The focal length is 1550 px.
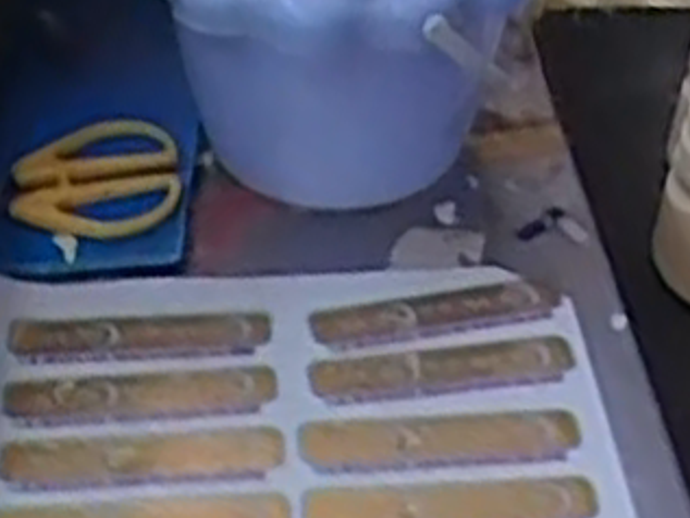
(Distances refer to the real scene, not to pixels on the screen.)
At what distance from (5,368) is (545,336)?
0.192m

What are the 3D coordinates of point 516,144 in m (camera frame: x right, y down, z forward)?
(0.072, -0.048, 0.652)

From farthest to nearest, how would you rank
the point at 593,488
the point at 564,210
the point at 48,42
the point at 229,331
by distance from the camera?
the point at 48,42, the point at 564,210, the point at 229,331, the point at 593,488

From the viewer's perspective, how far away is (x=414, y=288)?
579 millimetres

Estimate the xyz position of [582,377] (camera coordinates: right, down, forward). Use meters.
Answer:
(0.083, 0.041, 0.546)

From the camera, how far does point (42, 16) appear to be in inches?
27.39

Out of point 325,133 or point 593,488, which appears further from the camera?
point 325,133

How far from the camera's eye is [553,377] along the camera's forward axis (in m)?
0.545

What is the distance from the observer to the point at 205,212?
0.600m

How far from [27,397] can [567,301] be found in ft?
0.650

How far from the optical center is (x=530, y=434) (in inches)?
20.58

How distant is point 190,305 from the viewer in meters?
0.568

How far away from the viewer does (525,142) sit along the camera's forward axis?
65.4 cm

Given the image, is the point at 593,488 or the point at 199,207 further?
the point at 199,207

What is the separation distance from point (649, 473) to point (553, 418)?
0.036 meters

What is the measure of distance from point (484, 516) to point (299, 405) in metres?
0.077

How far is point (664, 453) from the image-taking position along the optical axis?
52.4cm

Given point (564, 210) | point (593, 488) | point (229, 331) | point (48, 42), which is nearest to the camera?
point (593, 488)

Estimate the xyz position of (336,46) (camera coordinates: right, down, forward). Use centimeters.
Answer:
(-0.3, -7.4, 53.9)

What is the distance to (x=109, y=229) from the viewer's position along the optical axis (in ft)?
1.940

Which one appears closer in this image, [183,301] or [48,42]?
[183,301]

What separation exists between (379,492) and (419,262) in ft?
0.366

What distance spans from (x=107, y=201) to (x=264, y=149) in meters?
0.068
